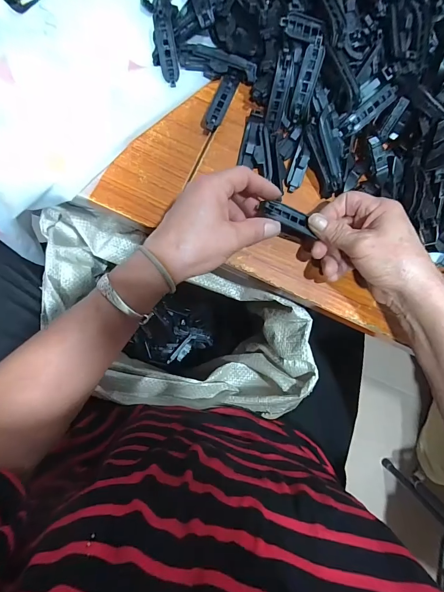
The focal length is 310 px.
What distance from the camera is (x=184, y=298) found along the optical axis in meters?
0.683

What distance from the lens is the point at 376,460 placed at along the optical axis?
92.0 cm

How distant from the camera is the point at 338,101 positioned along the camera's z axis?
33.6 cm

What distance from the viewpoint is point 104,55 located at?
330mm

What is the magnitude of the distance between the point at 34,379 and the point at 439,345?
327mm

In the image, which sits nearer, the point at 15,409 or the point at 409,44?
the point at 15,409

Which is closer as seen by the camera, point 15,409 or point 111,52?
point 15,409

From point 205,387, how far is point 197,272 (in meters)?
0.210

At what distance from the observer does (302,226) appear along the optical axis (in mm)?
314

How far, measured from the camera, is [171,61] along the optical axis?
335 mm

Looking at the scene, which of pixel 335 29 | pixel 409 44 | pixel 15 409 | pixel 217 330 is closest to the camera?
pixel 15 409

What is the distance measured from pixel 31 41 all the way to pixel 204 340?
0.497 metres

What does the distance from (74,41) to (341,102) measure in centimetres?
28.6

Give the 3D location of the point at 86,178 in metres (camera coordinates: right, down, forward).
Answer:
(-0.143, -0.124, 0.330)

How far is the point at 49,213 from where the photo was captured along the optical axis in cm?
42.7

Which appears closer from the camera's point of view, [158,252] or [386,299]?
[158,252]

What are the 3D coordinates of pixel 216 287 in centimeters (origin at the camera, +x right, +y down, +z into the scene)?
(-0.8, -1.1, 41.4)

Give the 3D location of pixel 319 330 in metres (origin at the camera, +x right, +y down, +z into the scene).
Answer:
(0.147, 0.051, 0.471)

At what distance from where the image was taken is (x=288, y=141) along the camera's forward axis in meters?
0.347

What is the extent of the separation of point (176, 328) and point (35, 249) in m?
0.292

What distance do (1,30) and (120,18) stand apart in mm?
118

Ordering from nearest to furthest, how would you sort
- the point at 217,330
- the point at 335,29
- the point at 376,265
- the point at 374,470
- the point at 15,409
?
the point at 15,409, the point at 376,265, the point at 335,29, the point at 217,330, the point at 374,470

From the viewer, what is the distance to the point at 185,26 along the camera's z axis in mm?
339
